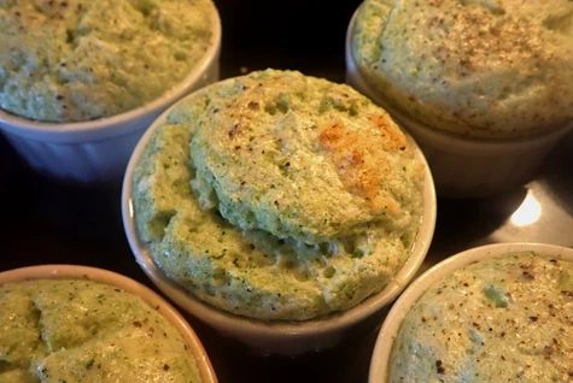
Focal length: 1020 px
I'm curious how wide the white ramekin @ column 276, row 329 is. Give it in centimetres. Around 7.7 centimetres across.
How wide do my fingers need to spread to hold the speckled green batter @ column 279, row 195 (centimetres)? Somewhere near 8.4 centimetres.
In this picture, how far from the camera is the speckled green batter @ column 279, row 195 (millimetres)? Roughly 292 millimetres.
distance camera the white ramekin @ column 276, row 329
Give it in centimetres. Close to 29.1 centimetres.
